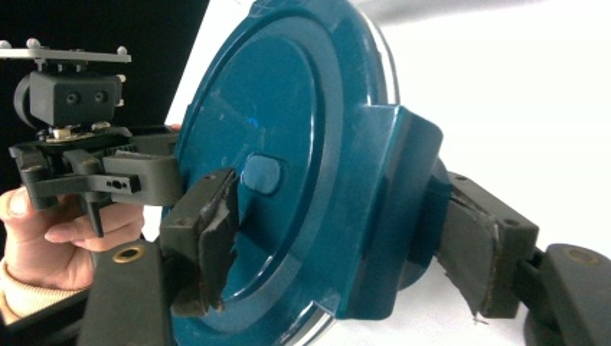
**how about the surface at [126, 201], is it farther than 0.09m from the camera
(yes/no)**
Yes.

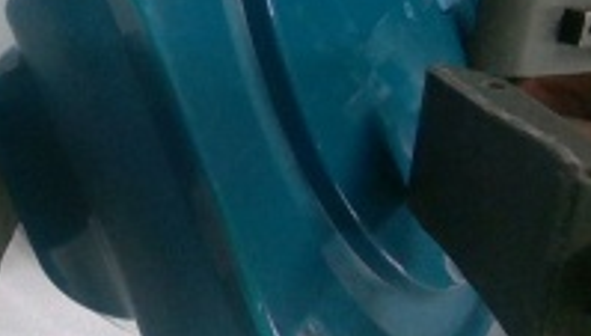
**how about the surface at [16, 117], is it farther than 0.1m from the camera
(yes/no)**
No.

